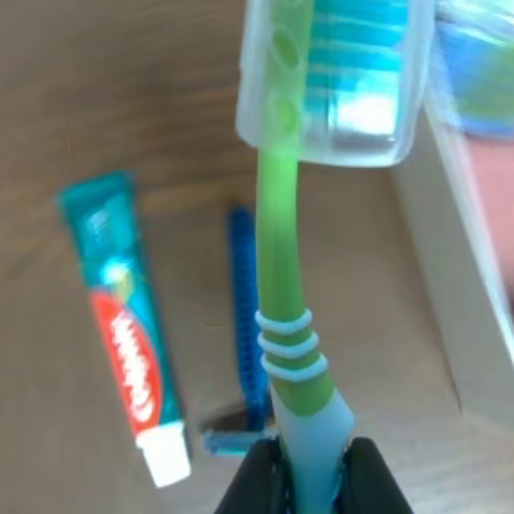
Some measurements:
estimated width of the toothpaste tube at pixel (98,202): 2.5 cm
